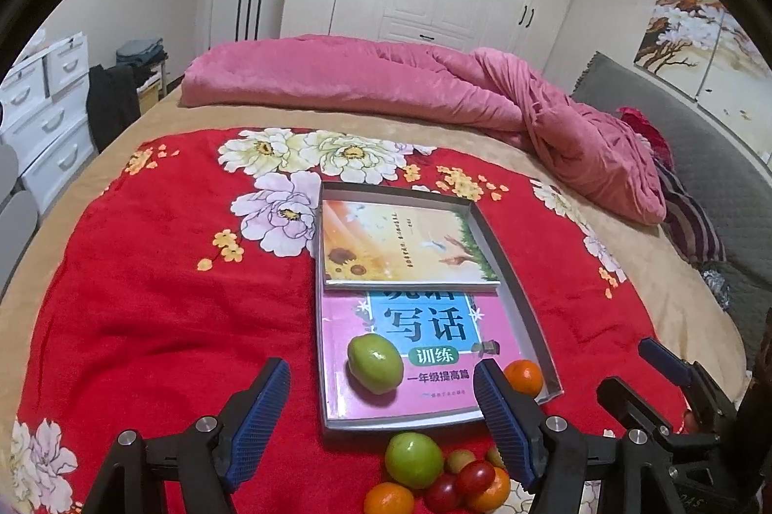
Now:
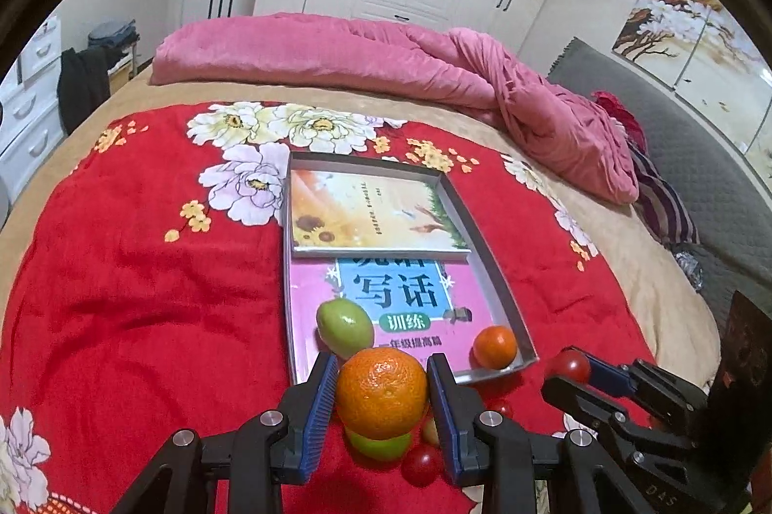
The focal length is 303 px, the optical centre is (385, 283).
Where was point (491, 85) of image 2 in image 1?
[518, 107]
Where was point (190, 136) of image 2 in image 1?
[221, 163]
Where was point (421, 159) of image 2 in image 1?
[451, 187]
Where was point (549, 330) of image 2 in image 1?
[575, 362]
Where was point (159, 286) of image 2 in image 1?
[192, 314]
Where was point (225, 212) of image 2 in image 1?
[258, 243]
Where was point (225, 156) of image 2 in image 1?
[257, 184]
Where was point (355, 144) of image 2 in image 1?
[386, 172]
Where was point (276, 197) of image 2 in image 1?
[308, 227]
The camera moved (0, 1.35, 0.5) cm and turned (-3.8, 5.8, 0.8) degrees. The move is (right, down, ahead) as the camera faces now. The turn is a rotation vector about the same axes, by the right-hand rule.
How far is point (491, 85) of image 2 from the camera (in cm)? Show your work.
Match in image 1: (518, 107)
Lens distortion: too large to triangulate
Depth ≈ 70.2 cm
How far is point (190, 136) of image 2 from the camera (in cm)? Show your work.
Match in image 1: (221, 163)
Lens distortion: too large to triangulate
Depth ≈ 32.9 cm
